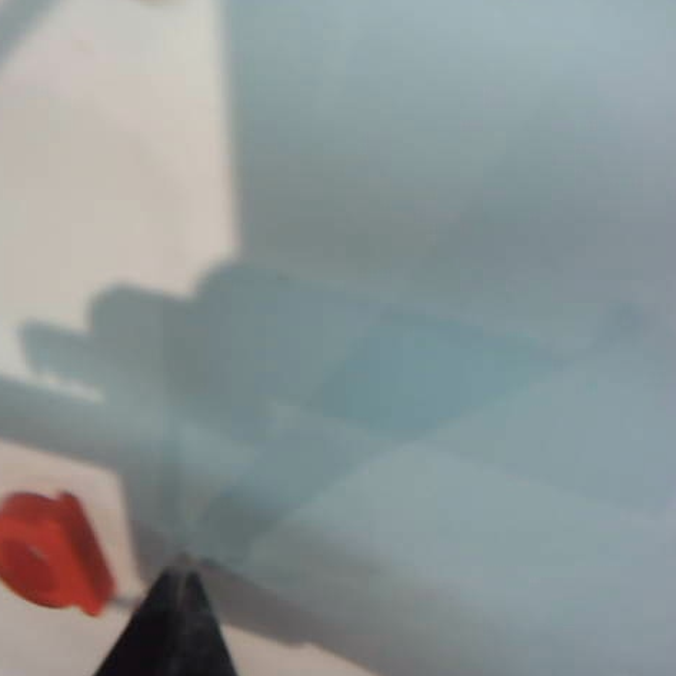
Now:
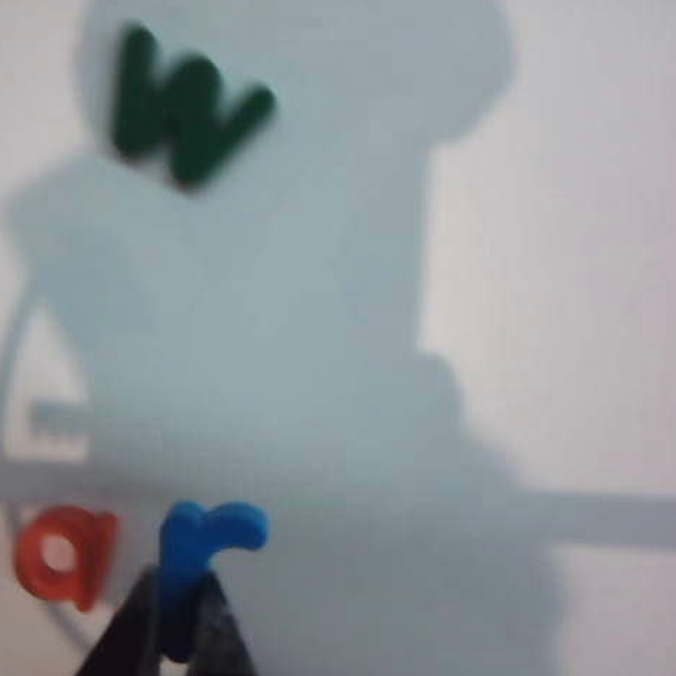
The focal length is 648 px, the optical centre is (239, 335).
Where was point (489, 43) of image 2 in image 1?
out of view
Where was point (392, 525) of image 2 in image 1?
[485, 608]
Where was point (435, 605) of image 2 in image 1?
out of view
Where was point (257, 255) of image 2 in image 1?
[302, 153]
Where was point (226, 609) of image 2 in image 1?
on the gripper
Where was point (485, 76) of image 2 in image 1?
out of view
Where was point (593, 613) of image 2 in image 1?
out of view
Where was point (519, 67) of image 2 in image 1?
out of view
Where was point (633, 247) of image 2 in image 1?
out of view
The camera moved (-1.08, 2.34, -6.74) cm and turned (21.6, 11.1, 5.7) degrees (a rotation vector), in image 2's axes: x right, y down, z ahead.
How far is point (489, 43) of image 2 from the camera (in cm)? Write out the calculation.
Same point in image 1: out of view, so can't triangulate
Depth ≈ 12.1 cm
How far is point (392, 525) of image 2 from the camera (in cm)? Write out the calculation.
Same point in image 1: (485, 608)
Lens distortion: small
Without the rotation = (485, 608) rotated by (-21.6, -11.1, -5.7) degrees = (437, 907)
Parallax in y = 907 - 525 = 382 px
Pixels from centre = 907 - 335 = 572 px
Depth = (focal length * move down - pixels from centre * move ahead) / parallax = (648 * 2.34 - 572 * (-6.74)) / 382 = (1516.32 - (-3855.28)) / 382 = 5371.6 / 382 = 14.1 cm
